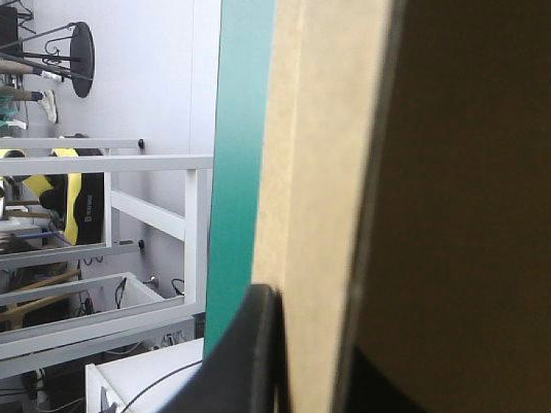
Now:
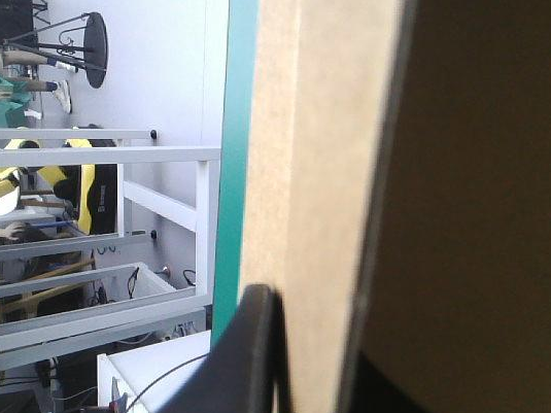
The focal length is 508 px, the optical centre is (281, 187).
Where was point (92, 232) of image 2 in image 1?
[78, 242]
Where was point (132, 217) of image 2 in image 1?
[119, 227]
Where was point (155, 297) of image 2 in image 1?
[143, 306]
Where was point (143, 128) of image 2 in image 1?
[131, 137]
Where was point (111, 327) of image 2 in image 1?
[99, 337]
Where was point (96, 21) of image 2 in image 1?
[82, 30]
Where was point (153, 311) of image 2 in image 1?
[142, 320]
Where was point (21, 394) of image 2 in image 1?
[7, 406]
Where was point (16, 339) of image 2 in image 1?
[3, 350]
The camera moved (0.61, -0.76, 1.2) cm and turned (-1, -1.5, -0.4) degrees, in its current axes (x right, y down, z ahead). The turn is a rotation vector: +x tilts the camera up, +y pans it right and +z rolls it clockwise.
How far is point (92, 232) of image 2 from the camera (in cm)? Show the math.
In image 1: (78, 242)
Lens distortion: small
With the camera's turn undone = (78, 242) rotated by (1, 1.5, 0.4) degrees = (93, 231)
Shift in x = 93 - 92 = 1 px, too small to triangulate
Depth by eye ≈ 386.8 cm
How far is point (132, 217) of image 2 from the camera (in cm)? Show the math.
In image 1: (119, 227)
Lens distortion: small
With the camera's turn undone = (119, 227) rotated by (1, 1.5, 0.4) degrees = (133, 217)
Shift in x = 133 - 132 = 1 px, too small to triangulate
Depth by eye ≈ 359.2 cm
